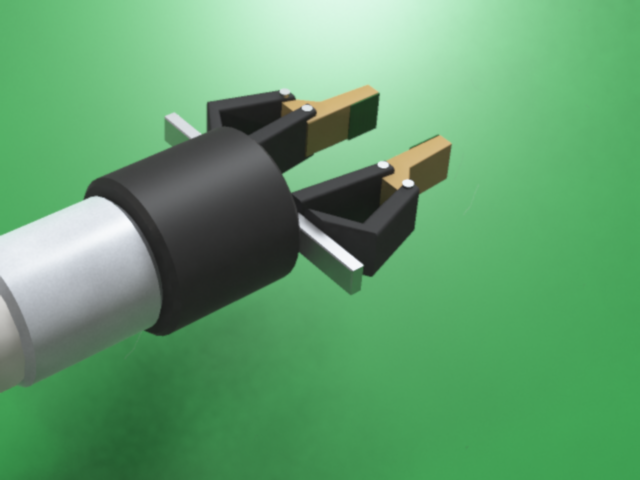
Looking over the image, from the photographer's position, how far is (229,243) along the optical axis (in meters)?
0.57

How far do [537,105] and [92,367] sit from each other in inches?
10.62

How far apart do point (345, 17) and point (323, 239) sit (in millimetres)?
226

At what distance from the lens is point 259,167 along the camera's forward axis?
0.58 m

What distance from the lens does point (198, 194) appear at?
0.57m

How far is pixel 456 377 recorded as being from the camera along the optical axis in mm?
708

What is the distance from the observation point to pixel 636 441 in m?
0.71

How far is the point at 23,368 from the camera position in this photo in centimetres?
53.8

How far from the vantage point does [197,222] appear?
0.56 m

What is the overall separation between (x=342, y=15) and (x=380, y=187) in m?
0.19

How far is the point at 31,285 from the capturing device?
53.3 centimetres

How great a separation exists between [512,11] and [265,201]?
0.28 metres

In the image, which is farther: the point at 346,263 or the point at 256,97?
the point at 256,97

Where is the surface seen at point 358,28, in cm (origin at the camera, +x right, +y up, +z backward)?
(2.0, 10.9, -78.1)

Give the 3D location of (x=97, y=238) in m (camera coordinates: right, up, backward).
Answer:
(-0.081, 0.001, -0.550)

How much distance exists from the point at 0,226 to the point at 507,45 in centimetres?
28.1

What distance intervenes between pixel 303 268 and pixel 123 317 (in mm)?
175

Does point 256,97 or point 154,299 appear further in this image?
point 256,97

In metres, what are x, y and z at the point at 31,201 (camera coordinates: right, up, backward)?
(-0.134, 0.018, -0.704)

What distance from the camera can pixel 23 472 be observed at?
2.132ft
